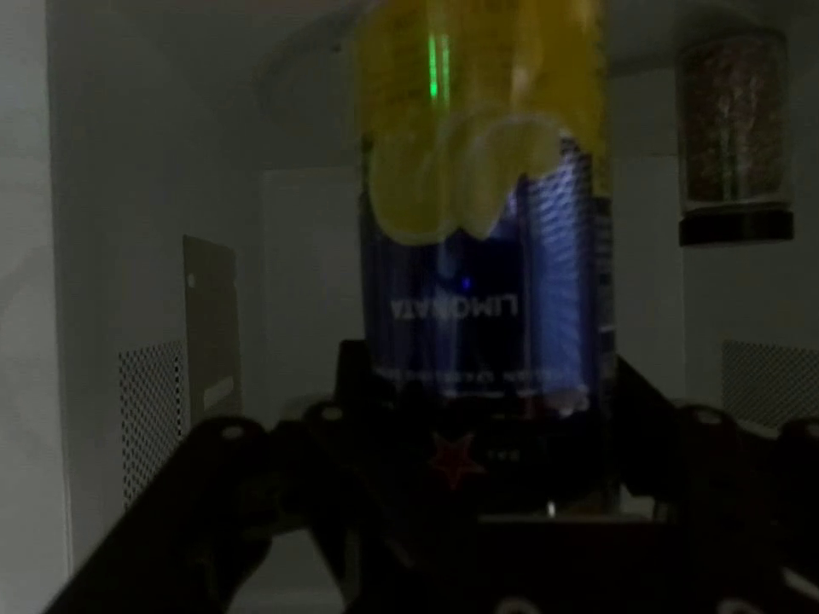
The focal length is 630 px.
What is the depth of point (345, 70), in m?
0.304
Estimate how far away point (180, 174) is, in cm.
30.6
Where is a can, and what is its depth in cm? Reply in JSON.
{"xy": [480, 69], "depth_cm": 12.6}
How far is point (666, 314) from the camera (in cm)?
52.1
